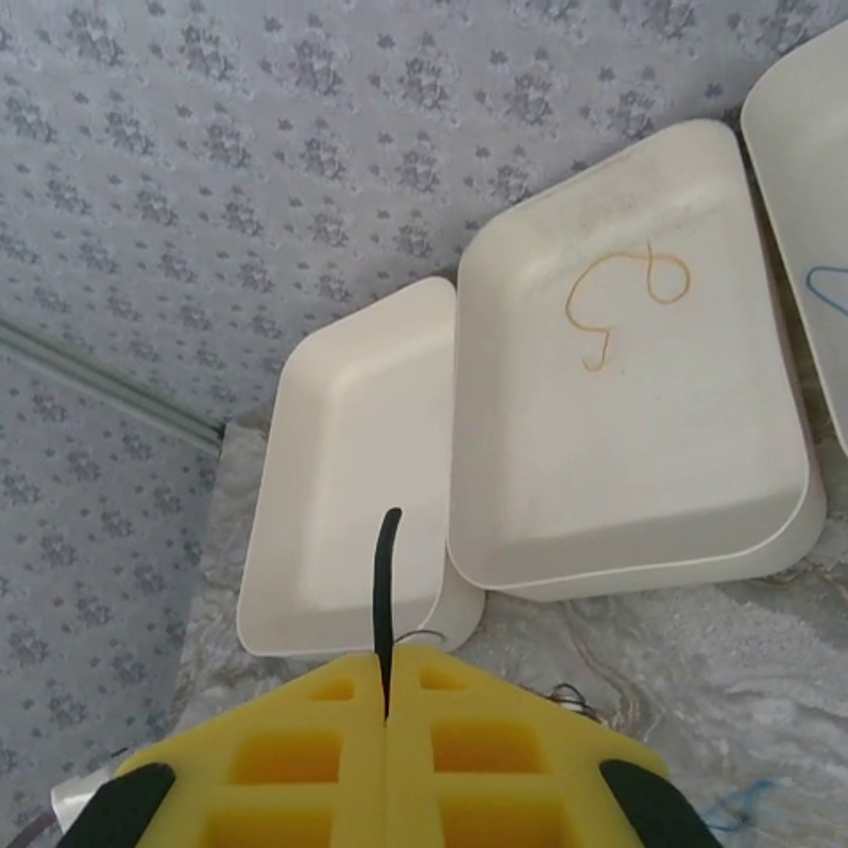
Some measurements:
1. Is the white tray at pixel (654, 469) more than 10 cm wide from edge to edge? Answer in JSON.
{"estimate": true}
2. To end up at the white tray at pixel (654, 469), should the wallpaper at pixel (181, 184) be nudged left or right? Answer in JSON.
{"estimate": "right"}
3. In the photo, compared with the white tray at pixel (654, 469), is the wallpaper at pixel (181, 184) down or up? Answer in JSON.
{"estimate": "up"}
